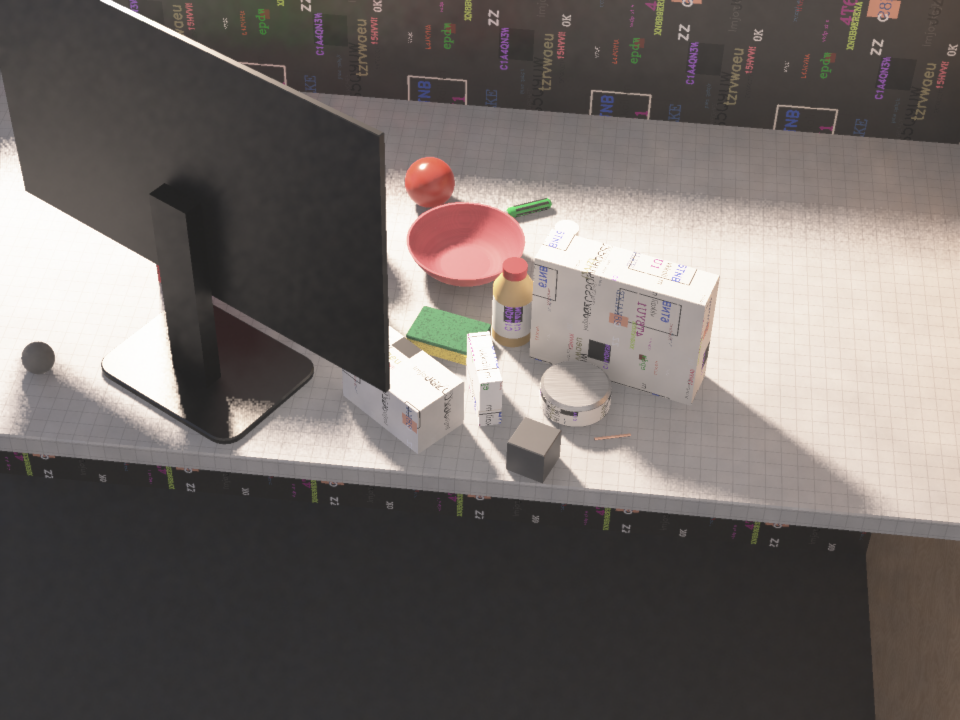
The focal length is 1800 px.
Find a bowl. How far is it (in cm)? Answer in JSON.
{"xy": [464, 242], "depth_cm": 234.8}
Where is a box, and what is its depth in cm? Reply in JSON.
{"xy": [484, 378], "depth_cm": 207.3}
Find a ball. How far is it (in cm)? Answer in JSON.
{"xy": [38, 357], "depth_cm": 213.9}
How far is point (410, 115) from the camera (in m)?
2.551
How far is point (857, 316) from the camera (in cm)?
226.7
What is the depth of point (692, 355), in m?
2.093
